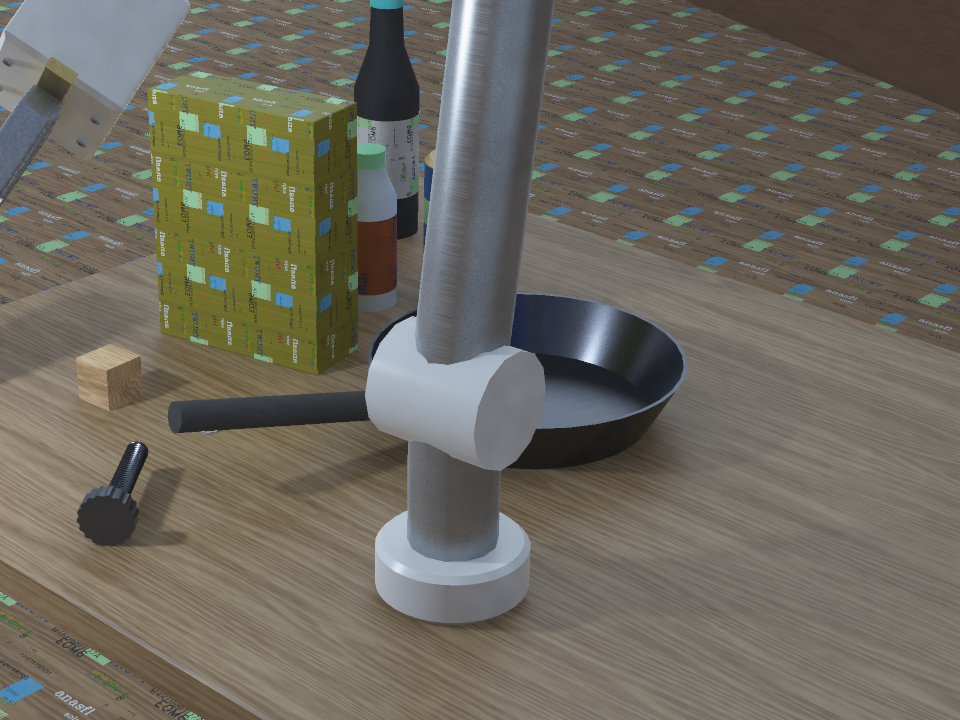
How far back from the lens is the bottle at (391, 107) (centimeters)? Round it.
About 165 cm
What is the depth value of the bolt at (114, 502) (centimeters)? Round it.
About 118 cm
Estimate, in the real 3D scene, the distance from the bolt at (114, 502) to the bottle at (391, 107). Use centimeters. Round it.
About 59 cm
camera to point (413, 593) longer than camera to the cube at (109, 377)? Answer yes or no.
No
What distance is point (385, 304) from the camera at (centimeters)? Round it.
About 156 cm
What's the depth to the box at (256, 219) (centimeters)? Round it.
About 141 cm
